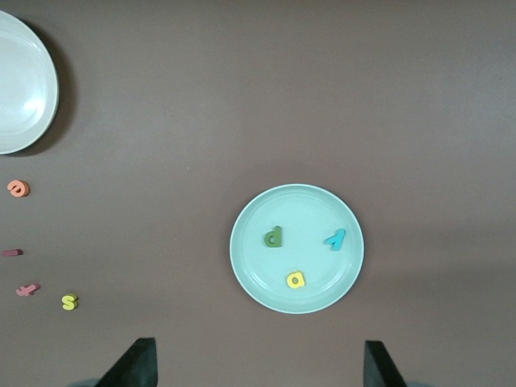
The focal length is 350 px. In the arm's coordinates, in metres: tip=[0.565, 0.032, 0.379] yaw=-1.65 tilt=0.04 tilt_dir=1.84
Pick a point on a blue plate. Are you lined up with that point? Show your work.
Blue plate: at (297, 236)
Spot straight below the gripper: (286, 226)
Error right in the picture ≈ 0.017 m
Error up in the picture ≈ -0.015 m
Picture right, in the arm's axes = (cos(yaw), sin(yaw)) = (cos(-1.65), sin(-1.65)) = (-0.079, -0.997)
Picture up, in the arm's axes = (-sin(yaw), cos(yaw)) = (0.997, -0.079)
Move = error right * picture right + error up * picture up = 0.017 * (-0.079, -0.997) + (-0.015) * (0.997, -0.079) = (-0.016, -0.016) m
Target = tip + move = (0.565, 0.032) + (-0.016, -0.016) = (0.549, 0.016) m
Length of the move = sqrt((-0.016)^2 + (-0.016)^2) = 0.023 m
Lined up (within 0.02 m)? 0.023 >= 0.02, so no
